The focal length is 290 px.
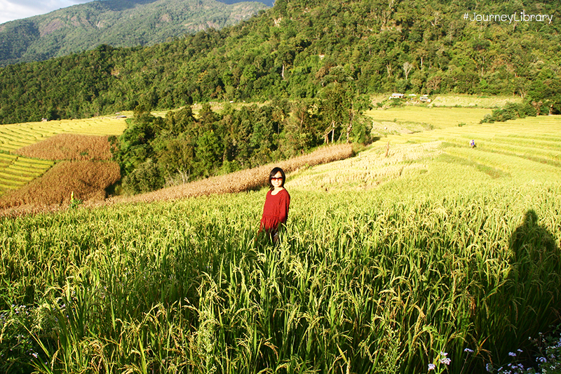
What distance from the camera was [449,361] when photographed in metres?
1.56

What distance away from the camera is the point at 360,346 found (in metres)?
1.66

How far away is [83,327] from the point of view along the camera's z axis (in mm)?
1769

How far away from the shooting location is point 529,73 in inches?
2650

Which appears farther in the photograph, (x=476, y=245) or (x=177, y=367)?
(x=476, y=245)

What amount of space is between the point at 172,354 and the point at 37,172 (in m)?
50.5

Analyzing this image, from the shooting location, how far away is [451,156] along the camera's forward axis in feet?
63.7

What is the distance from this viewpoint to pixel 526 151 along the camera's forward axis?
17875 mm

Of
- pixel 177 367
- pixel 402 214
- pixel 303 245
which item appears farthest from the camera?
pixel 402 214

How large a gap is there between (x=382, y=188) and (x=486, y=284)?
1016 cm

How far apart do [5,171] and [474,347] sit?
52.6 m

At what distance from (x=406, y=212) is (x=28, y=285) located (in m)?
4.65

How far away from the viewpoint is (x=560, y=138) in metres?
18.5

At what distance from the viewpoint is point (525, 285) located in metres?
2.41

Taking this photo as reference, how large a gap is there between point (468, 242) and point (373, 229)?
1.01 meters

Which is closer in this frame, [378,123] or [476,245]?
[476,245]

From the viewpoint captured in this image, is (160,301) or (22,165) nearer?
(160,301)

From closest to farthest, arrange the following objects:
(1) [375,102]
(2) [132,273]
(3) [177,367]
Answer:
(3) [177,367] → (2) [132,273] → (1) [375,102]

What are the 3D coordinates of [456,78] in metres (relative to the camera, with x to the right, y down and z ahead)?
(44.24, -27.20, 73.62)

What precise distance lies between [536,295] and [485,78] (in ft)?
293

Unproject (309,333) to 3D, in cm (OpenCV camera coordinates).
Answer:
(16, 81, 162)

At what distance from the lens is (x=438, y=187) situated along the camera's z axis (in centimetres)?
979

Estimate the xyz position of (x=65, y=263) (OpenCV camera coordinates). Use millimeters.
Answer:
(-2410, 857, 3277)
